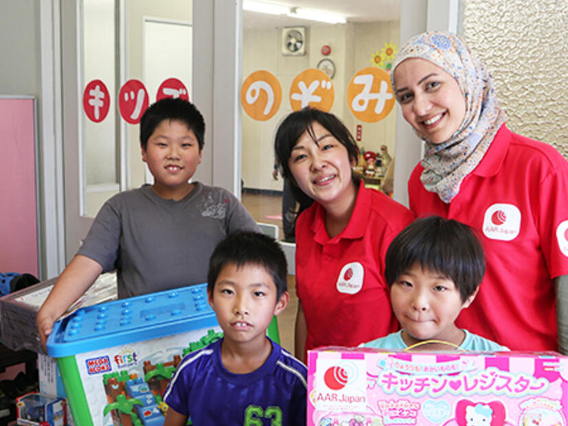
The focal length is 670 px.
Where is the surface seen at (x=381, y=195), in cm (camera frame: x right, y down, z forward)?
(22, -4, 149)

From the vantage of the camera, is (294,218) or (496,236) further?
(294,218)

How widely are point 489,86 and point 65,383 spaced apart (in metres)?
1.07

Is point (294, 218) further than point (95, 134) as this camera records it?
No

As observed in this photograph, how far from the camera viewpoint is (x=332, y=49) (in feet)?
7.60

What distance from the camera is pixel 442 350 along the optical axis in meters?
1.03

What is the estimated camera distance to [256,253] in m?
1.30

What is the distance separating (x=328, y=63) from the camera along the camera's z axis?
2.33m

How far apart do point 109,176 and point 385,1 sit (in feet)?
5.21

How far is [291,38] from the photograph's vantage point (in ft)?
7.99

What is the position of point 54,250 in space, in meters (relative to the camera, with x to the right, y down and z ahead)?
(-1.12, 0.18, 3.35)

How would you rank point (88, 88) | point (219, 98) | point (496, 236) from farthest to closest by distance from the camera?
1. point (88, 88)
2. point (219, 98)
3. point (496, 236)

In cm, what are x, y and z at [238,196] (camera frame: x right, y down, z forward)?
(-18, -7, 270)

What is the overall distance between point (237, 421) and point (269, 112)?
1475 millimetres

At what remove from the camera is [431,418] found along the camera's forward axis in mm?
911

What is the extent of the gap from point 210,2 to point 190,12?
121mm

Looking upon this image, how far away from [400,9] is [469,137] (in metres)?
0.98

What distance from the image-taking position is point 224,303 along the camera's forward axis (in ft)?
4.17

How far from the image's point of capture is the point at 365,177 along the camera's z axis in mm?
2294

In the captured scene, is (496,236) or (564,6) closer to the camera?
(496,236)

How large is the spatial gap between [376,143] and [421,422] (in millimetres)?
1443

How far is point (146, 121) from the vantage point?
1773mm

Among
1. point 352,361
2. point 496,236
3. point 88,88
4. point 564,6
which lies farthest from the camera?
point 88,88
